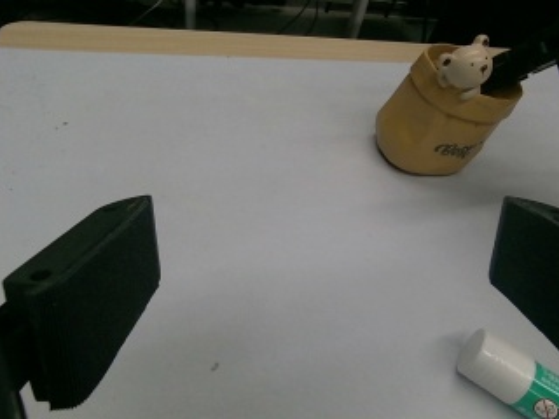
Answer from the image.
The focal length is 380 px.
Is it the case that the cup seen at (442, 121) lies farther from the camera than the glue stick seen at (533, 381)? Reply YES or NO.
YES.
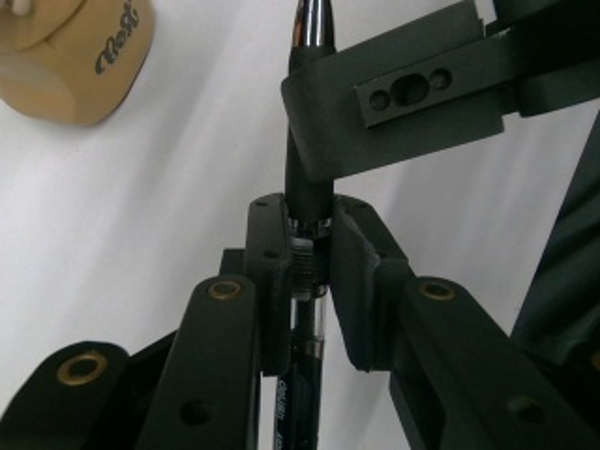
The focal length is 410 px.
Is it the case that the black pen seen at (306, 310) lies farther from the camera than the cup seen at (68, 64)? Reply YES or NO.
NO.
